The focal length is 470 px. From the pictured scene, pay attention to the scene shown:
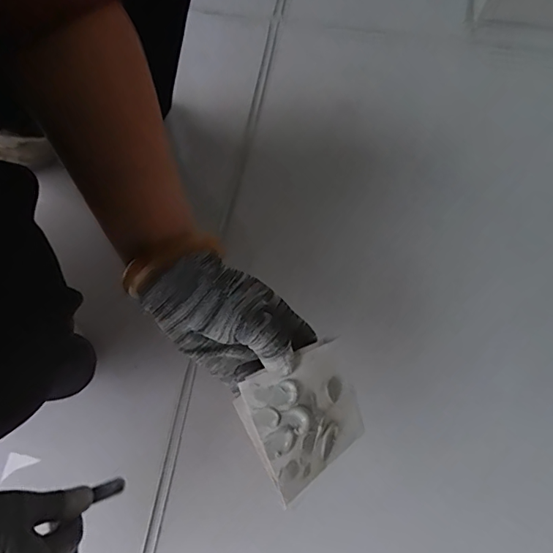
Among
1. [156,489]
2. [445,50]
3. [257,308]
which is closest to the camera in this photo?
[257,308]

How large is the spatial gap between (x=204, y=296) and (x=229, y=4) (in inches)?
24.80

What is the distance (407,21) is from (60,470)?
2.884 feet

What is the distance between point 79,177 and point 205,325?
0.468 ft

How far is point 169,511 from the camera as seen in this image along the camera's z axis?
507 mm

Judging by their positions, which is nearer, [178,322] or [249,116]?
[178,322]

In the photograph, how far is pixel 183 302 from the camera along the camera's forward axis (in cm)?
29.9

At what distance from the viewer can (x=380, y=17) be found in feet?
2.972

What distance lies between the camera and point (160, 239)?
0.317 metres

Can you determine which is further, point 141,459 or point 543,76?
point 543,76

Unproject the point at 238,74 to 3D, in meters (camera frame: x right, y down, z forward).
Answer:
(-0.057, -0.305, 0.718)

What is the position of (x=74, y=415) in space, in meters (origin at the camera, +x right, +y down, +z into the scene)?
(-0.222, 0.153, 0.519)

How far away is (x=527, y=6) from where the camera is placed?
0.671 metres

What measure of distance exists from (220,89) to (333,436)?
552 millimetres

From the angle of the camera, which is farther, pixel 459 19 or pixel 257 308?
pixel 459 19

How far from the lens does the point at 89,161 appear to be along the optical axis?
0.332m

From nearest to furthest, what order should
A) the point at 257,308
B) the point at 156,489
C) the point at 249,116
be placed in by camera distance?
1. the point at 257,308
2. the point at 156,489
3. the point at 249,116

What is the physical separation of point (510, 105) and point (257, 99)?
1.353 feet

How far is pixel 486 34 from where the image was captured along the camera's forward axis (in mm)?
733

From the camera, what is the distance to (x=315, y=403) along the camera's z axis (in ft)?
1.078

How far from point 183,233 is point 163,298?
4.5 centimetres

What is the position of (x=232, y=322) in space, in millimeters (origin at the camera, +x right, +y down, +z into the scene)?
(-28, 29, 297)

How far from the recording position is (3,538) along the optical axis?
0.327 metres
